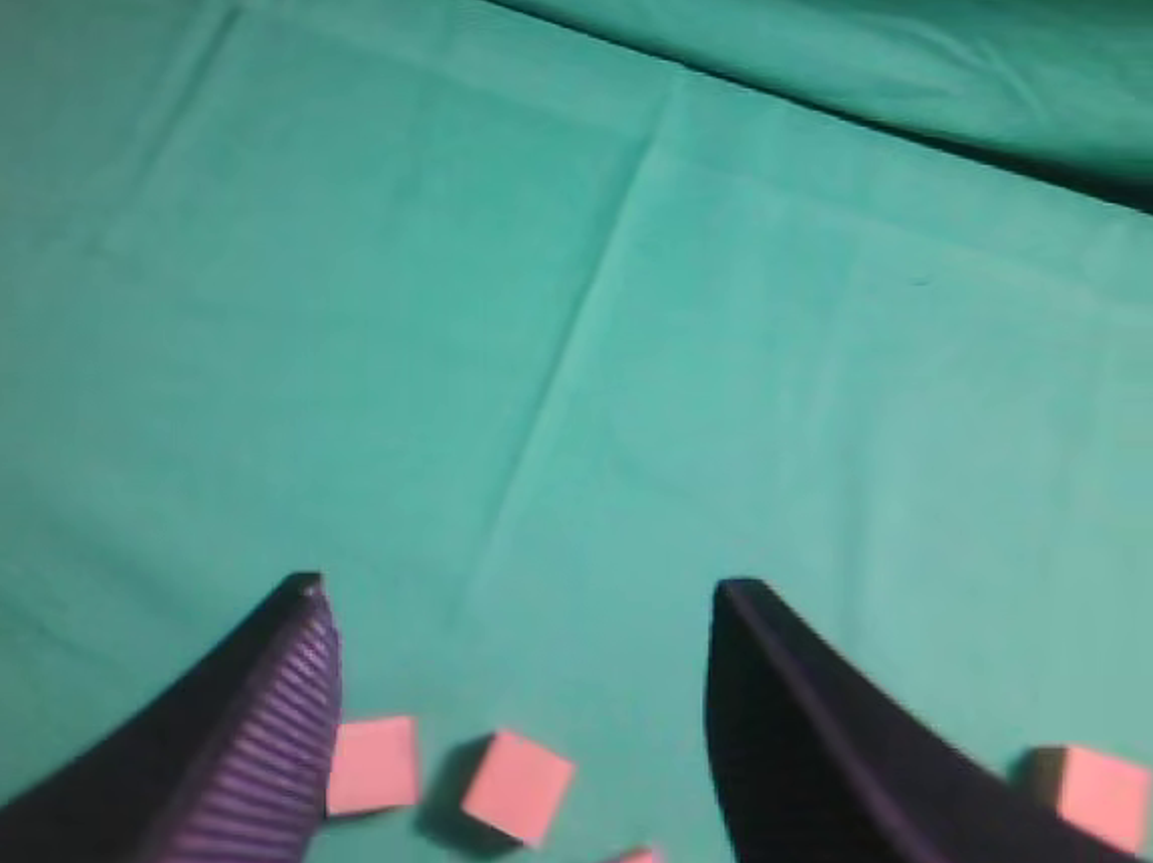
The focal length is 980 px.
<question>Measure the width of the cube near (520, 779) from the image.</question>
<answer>about 2.9 cm</answer>
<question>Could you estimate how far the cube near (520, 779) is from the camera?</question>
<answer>about 34.0 cm</answer>
